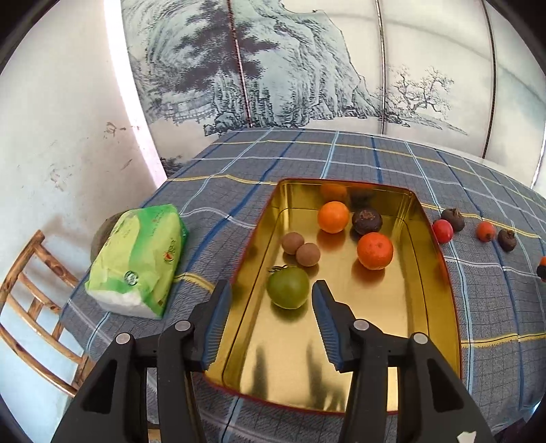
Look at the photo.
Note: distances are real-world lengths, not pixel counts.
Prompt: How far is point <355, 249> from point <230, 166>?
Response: 0.317 meters.

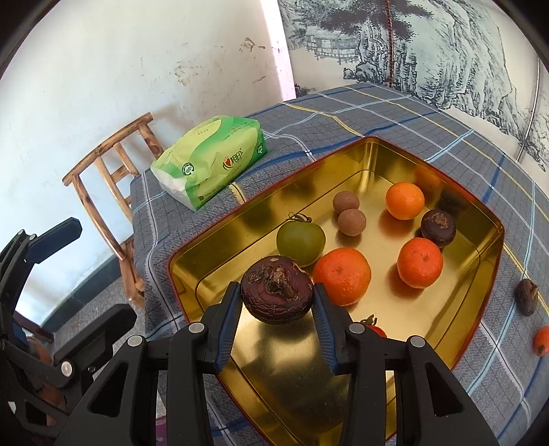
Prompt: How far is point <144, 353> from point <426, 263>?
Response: 0.173 meters.

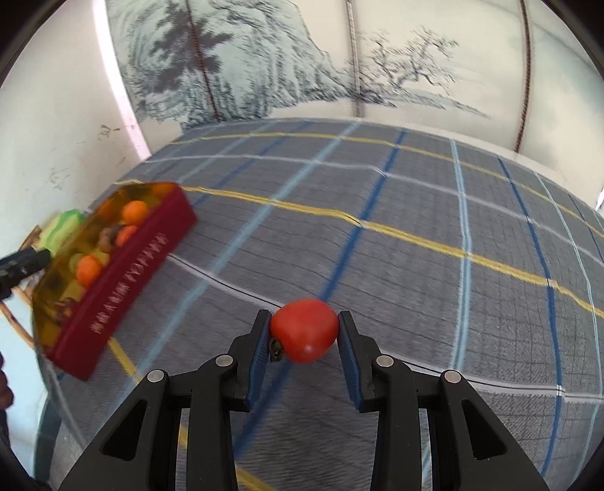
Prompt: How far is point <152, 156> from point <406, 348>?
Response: 0.725 meters.

